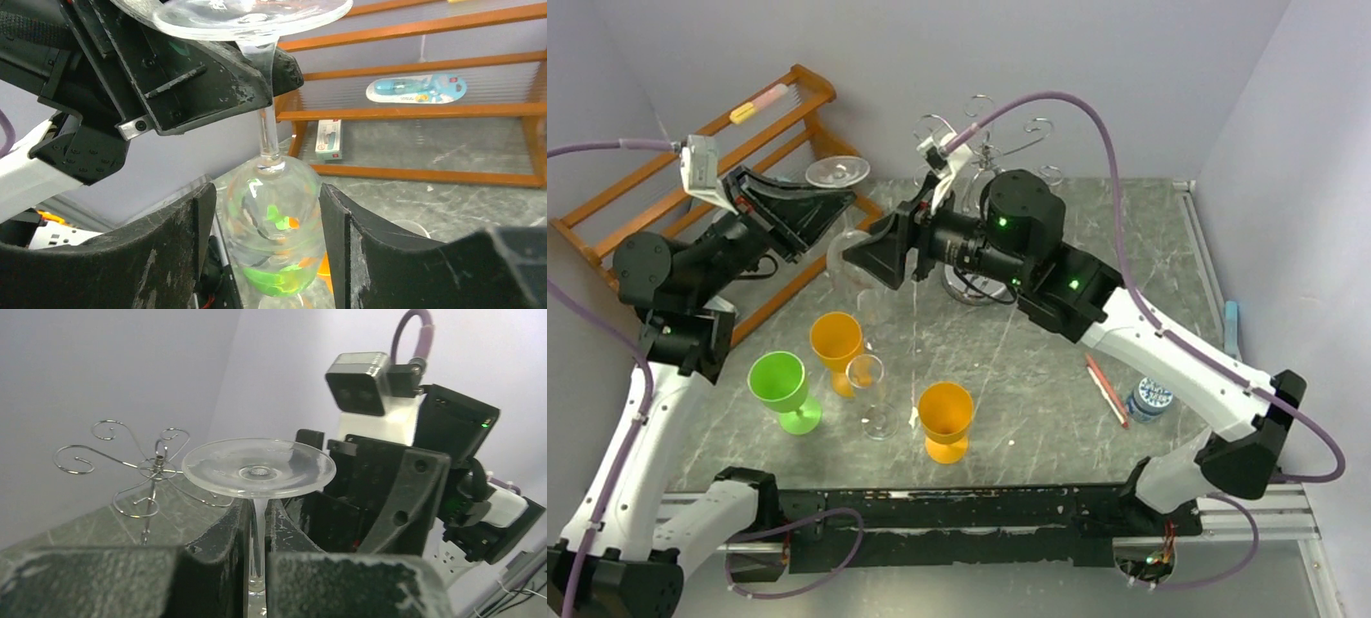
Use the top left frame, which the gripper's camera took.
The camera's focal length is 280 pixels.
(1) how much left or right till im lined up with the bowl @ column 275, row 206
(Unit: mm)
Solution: right 4 mm
